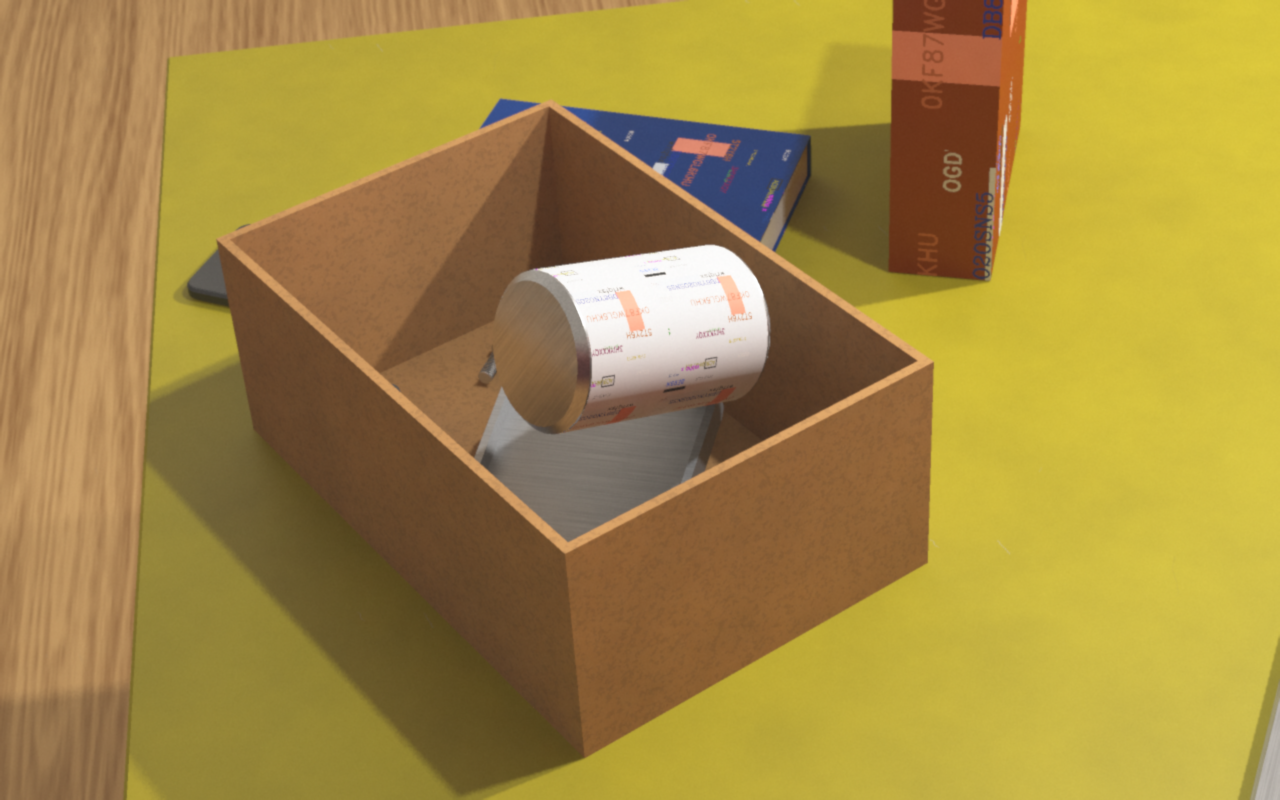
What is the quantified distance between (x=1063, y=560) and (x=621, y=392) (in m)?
0.236

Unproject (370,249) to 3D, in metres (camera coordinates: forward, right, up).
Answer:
(1.210, -0.138, 0.077)

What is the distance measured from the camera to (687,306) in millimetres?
1057

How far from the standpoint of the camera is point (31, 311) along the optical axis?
2.584m

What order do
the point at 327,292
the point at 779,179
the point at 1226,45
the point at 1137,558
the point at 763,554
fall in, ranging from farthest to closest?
the point at 1226,45, the point at 779,179, the point at 327,292, the point at 1137,558, the point at 763,554

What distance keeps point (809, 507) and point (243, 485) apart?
314mm

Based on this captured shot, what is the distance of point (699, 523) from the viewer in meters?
1.001

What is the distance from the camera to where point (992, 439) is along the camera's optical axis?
1.190 meters

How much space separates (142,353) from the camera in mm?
2511

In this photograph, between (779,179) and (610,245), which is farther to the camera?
(779,179)

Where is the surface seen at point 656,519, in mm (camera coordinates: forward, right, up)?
(982, 7, -50)

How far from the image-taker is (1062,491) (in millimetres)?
1155

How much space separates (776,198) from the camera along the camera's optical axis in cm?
132.4

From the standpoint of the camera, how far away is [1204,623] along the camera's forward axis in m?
1.077

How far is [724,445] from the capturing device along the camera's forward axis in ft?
3.912

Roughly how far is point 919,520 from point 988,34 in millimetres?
269

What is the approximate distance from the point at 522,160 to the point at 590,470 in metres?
0.198

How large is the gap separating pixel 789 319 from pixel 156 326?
1.263ft

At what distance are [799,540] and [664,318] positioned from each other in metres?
0.116

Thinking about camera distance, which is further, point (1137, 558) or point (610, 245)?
point (610, 245)

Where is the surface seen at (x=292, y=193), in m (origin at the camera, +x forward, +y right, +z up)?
(1.406, -0.207, 0.123)

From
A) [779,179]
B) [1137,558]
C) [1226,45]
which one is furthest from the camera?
[1226,45]
